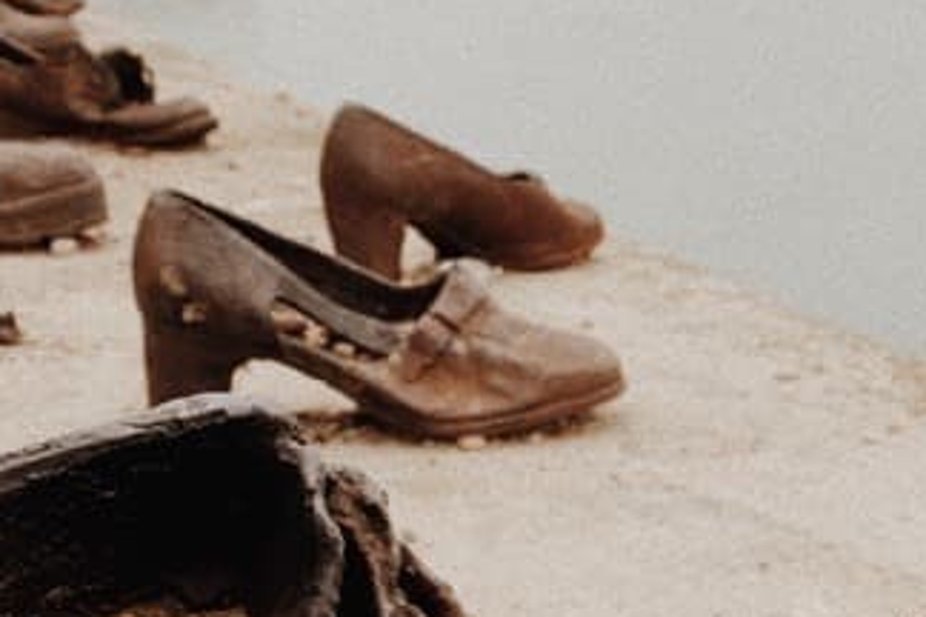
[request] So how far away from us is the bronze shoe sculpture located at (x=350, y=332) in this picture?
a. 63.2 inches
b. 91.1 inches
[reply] a.
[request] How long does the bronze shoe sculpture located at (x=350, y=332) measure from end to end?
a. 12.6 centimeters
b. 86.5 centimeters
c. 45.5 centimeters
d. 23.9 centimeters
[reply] d.
